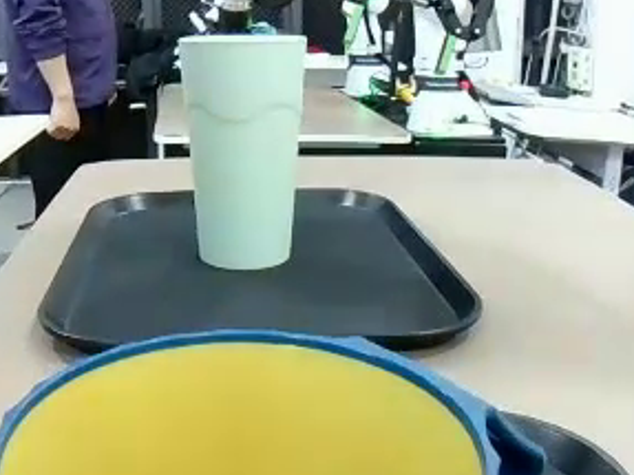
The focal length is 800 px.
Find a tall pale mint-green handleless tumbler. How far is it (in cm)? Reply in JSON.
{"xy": [239, 76], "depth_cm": 49.7}
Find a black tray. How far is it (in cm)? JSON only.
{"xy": [363, 275], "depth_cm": 54.2}
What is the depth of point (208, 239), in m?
0.56
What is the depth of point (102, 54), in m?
2.12
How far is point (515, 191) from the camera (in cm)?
80.8
